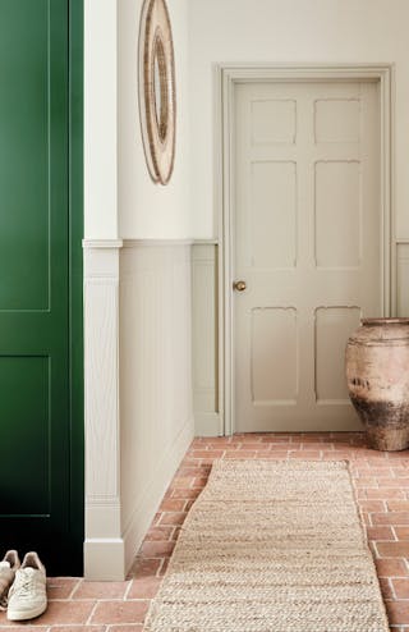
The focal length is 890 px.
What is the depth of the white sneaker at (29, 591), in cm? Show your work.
Edge pixels: (31, 551), (25, 621)
Real span across the view ≈ 21.3 cm
Apparent span = √((31 - 25)² + (621 - 551)²) = 70 px
Distance = focal length · real span / apparent span = 890 · 21.3 / 70 = 270.8 cm
